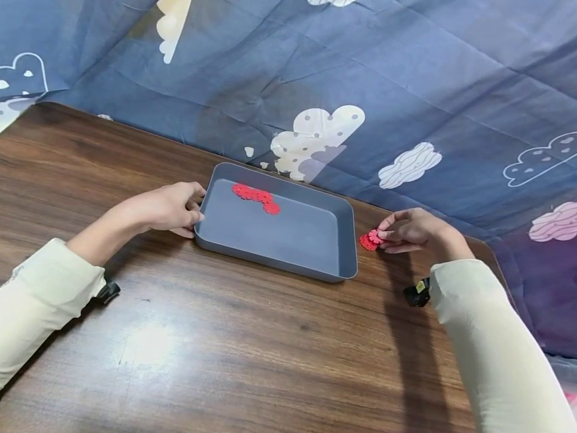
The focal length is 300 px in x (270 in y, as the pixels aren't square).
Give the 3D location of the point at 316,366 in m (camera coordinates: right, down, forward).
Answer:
(0.037, 0.228, 0.418)

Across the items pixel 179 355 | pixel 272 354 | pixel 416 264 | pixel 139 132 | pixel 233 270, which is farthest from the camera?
pixel 416 264

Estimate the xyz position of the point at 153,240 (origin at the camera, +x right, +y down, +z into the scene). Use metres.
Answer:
(-0.203, 0.040, 0.427)

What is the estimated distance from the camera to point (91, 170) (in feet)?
1.476

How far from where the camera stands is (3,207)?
360 millimetres

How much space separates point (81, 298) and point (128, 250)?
127mm

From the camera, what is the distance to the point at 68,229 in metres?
0.379

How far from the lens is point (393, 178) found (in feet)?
2.019

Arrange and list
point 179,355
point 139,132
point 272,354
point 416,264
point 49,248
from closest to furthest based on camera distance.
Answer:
point 49,248 → point 179,355 → point 272,354 → point 139,132 → point 416,264

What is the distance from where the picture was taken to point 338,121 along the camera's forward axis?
509mm

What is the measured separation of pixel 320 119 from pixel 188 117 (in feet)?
0.774

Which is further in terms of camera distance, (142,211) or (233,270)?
(233,270)

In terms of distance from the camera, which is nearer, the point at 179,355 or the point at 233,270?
the point at 179,355

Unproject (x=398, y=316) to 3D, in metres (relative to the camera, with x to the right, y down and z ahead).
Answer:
(0.178, 0.184, 0.528)

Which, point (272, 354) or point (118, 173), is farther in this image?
point (118, 173)

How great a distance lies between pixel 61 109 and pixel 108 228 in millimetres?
396

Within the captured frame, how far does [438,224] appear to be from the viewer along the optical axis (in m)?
0.484

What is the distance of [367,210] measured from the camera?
69.2 cm

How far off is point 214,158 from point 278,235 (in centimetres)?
22.1

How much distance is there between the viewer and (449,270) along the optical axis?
422 mm

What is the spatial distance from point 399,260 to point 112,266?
0.506 m

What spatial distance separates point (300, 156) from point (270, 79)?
0.521 ft

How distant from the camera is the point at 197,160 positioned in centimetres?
56.0
